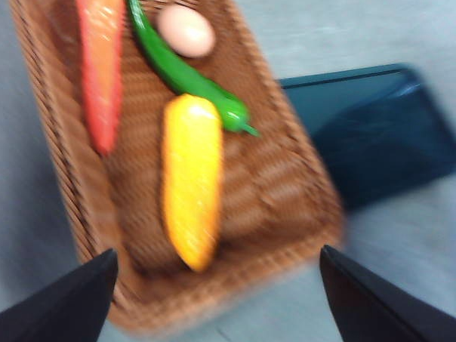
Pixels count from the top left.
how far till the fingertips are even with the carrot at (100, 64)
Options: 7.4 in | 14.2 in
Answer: 7.4 in
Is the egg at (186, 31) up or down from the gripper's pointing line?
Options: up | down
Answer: up
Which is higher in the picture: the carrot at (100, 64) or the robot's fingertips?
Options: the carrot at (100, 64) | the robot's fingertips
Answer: the carrot at (100, 64)
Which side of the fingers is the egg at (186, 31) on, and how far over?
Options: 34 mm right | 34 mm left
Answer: 34 mm left
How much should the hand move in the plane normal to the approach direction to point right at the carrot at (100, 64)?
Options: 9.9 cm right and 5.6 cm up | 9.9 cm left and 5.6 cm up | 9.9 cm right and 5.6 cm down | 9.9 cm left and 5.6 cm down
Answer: 9.9 cm left and 5.6 cm up
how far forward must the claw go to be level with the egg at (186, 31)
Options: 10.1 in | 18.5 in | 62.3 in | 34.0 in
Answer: 10.1 in
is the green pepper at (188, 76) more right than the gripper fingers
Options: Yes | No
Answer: No
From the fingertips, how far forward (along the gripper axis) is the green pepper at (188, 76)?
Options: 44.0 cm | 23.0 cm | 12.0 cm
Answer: 23.0 cm
